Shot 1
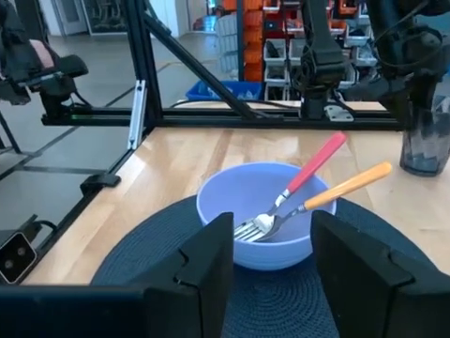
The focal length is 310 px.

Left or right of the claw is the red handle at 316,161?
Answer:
Right
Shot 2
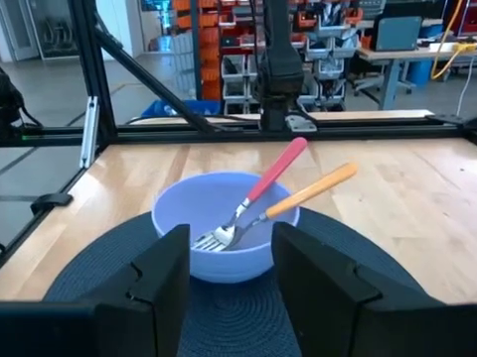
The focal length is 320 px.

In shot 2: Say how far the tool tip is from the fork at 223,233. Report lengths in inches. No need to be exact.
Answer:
10 in
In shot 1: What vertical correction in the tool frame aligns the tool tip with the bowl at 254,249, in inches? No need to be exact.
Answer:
Down 4 in
